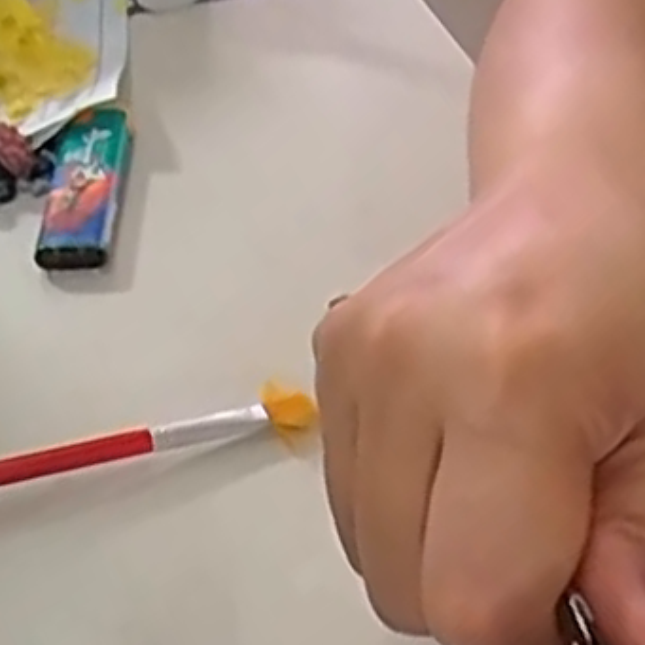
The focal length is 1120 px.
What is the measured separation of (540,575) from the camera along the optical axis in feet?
0.523

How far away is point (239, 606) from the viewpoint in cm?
25.8

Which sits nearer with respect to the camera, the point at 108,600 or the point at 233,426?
the point at 108,600

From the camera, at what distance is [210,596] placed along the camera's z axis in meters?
0.260

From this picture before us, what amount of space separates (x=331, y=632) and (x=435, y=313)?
100mm

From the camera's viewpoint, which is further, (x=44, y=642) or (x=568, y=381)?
(x=44, y=642)

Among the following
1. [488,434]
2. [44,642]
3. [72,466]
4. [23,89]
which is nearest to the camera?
[488,434]

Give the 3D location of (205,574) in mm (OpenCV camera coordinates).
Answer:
(-28, 59, 265)

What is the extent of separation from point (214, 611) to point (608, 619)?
0.120 metres

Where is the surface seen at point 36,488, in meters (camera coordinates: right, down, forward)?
(-0.071, 0.041, 0.277)

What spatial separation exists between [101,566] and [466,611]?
0.133 meters

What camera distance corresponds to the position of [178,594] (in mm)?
262

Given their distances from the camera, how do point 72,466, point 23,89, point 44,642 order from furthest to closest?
point 23,89 → point 72,466 → point 44,642

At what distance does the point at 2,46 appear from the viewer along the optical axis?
42.2 cm

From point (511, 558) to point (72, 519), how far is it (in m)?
0.151

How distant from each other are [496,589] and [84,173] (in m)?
0.245

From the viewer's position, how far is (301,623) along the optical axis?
253mm

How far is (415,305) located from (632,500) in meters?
0.045

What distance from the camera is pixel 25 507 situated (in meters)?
0.278

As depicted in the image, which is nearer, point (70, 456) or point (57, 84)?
point (70, 456)

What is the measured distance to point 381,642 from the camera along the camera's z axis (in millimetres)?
249

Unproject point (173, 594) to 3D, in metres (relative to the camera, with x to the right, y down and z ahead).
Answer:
(-0.035, 0.063, 0.262)

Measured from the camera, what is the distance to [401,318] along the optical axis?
18.4cm
